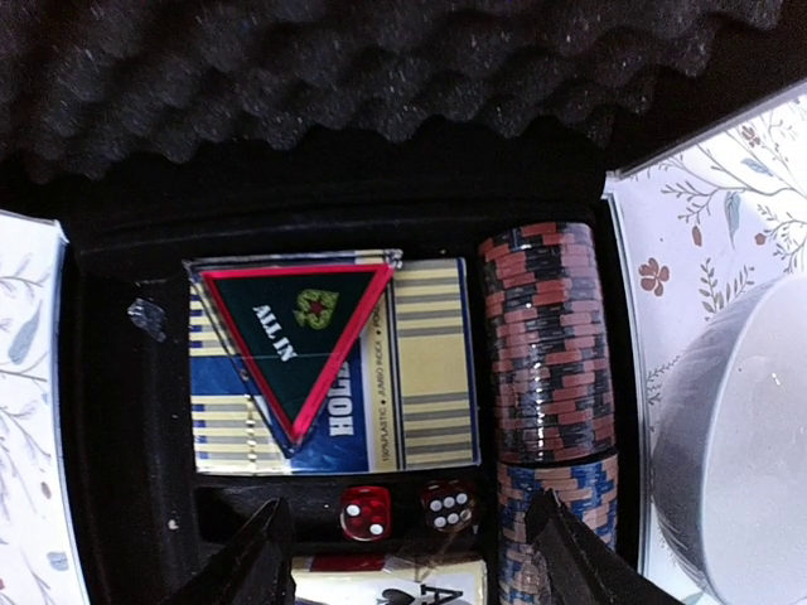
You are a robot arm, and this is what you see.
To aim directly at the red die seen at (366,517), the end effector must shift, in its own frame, down.
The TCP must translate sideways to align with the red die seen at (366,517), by 0.5 in to the left.
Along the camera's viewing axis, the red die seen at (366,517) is 4.9 in out.
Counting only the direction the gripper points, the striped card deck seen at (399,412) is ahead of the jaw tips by 1.5 in.
